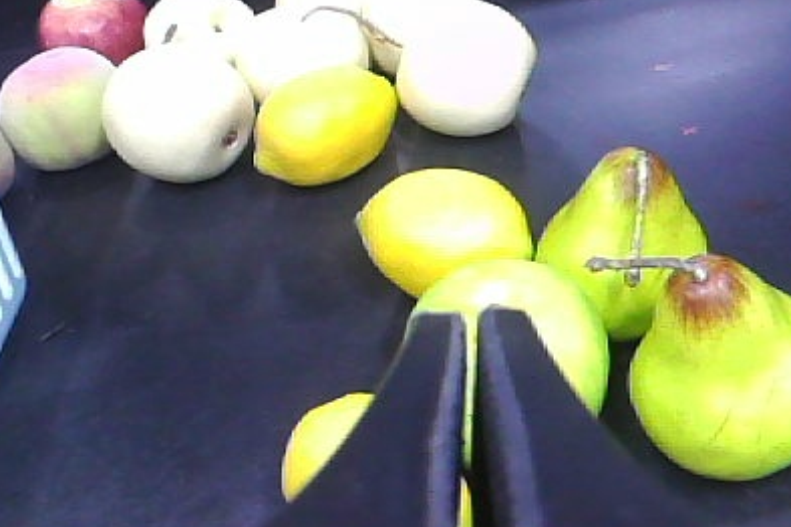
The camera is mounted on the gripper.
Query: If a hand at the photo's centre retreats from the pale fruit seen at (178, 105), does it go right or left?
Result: right
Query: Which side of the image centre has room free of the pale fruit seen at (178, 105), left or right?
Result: right
